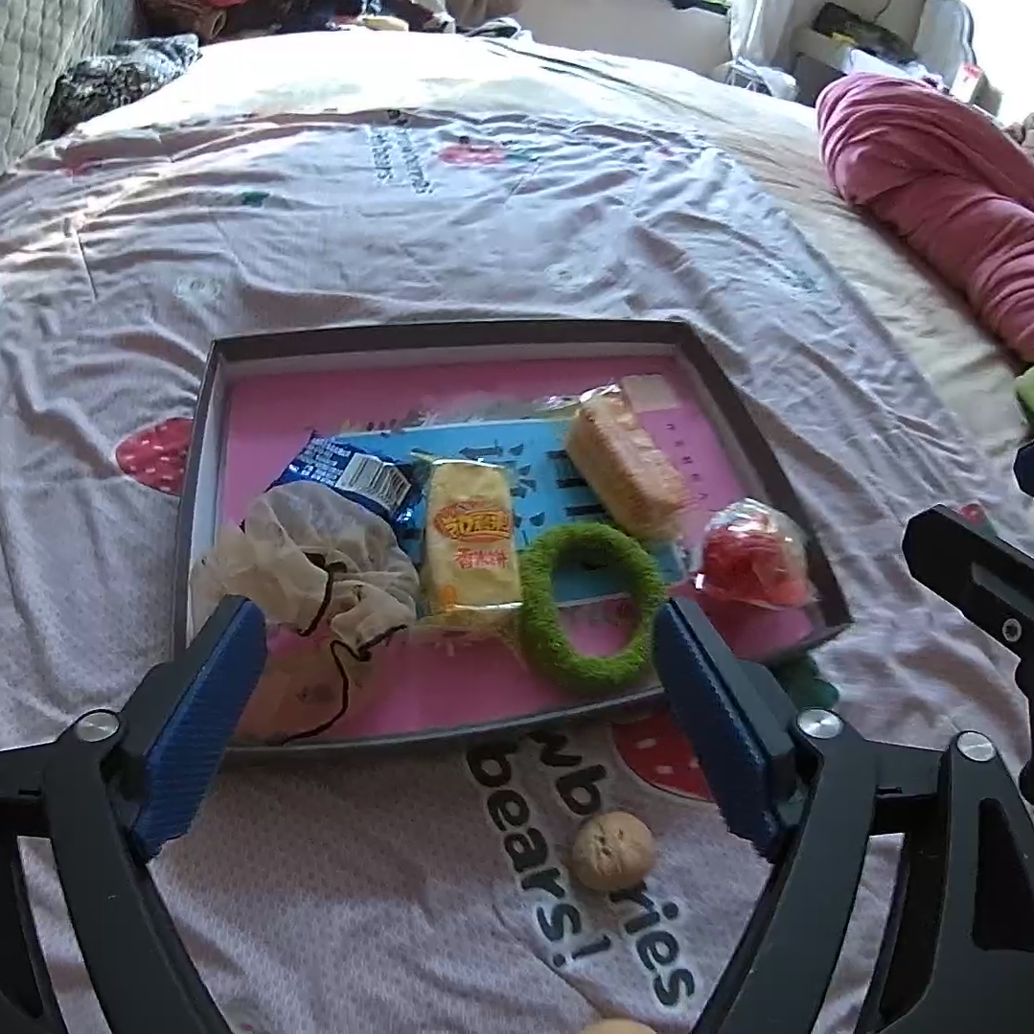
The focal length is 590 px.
If a waterline drawn on the image rose steadily from its bottom edge, which of the walnut or the yellow rice-cake packet at pixel 468,546 would it reach first?
Answer: The walnut.
To look directly at the red sweet bag at pixel 757,556, should a person sharing the camera's viewpoint turn right or left?
Answer: Right.
If each object's y is its pixel distance from the top edge of the image, which is nearer zero, the blue snack packet at pixel 349,472 or the walnut?
Answer: The blue snack packet.
Keeping the blue snack packet at pixel 349,472 visible while masking the walnut, from which side of the image should a card slide in: right or left?
Answer: Right.
